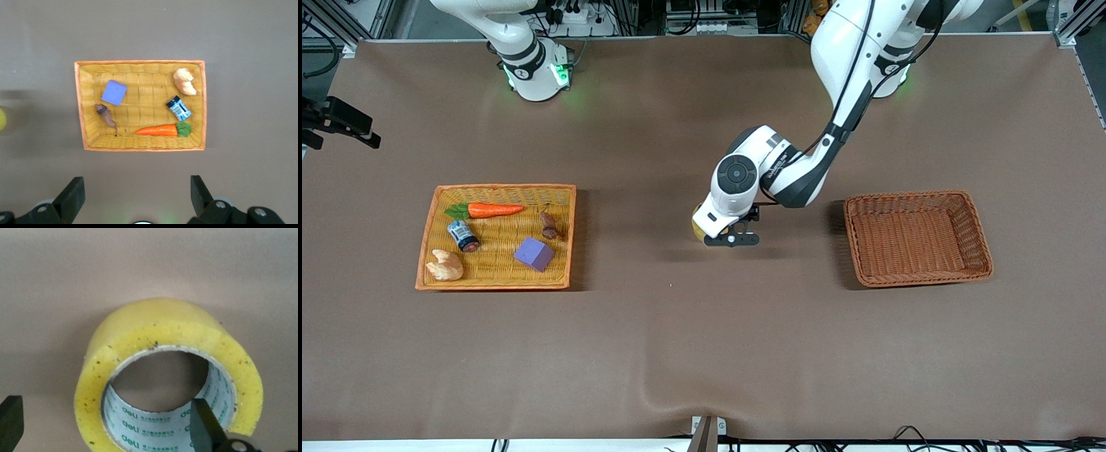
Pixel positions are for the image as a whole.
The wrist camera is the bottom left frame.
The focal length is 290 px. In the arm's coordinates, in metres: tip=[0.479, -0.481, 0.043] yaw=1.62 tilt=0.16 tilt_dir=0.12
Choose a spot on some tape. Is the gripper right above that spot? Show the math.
Tape: at (167, 383)
Going straight down, the gripper lands at: (107, 413)
Error right in the image ≈ 0.042 m
Error up in the image ≈ -0.007 m, ignoring height (the point only appears above the landing spot because of the viewpoint)
Image right, in the arm's axes = (cos(yaw), sin(yaw)) = (cos(1.62), sin(1.62)) = (-0.049, 0.999)
Image up, in the arm's axes = (-sin(yaw), cos(yaw)) = (-0.999, -0.049)
Move = error right × image right + error up × image up = 0.042 × (-0.049, 0.999) + (-0.007) × (-0.999, -0.049) = (0.005, 0.042) m
Target = tip + move = (0.479, -0.481) + (0.005, 0.042) = (0.484, -0.439) m
Distance to move = √(0.005² + 0.042²) = 0.042 m
Lined up (within 0.02 m)? 0.042 ≥ 0.02, so no
